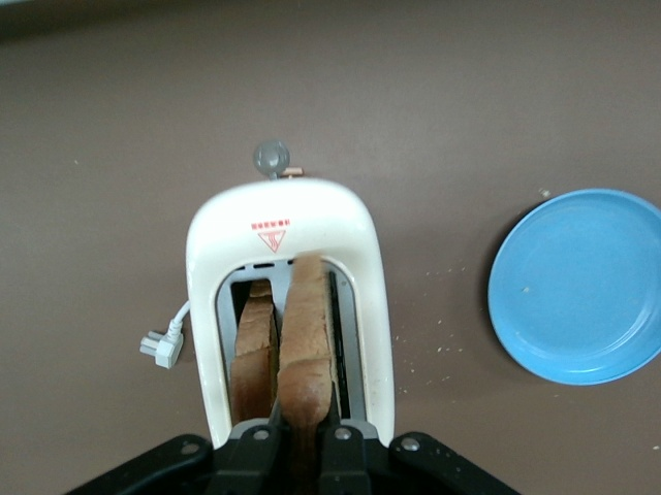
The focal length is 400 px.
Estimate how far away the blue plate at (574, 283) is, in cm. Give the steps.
Physical span ≈ 19.6 cm
Edge pixels: (574, 192), (574, 384)
Span in the image = 384 - 192 = 192 px
Depth = focal length × physical span / span in the image = 400 × 19.6 / 192 = 40.8 cm
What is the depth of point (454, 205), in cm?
40.7
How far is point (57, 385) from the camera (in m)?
0.429
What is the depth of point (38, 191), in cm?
40.3
